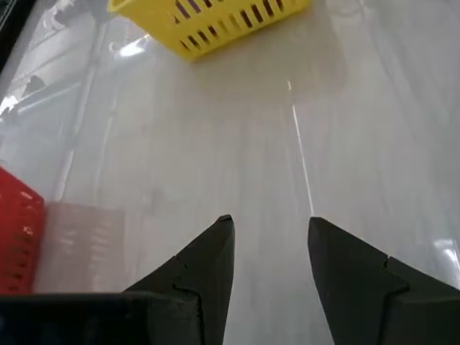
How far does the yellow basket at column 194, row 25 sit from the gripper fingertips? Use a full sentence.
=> The separation between the fingertips and the yellow basket at column 194, row 25 measures 17.8 cm.
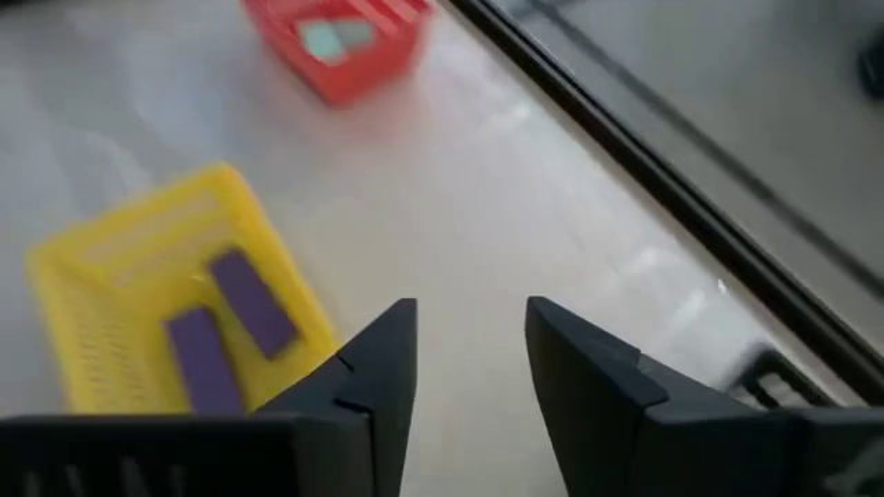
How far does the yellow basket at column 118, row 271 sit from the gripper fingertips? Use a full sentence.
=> The separation between the fingertips and the yellow basket at column 118, row 271 measures 25.7 cm.
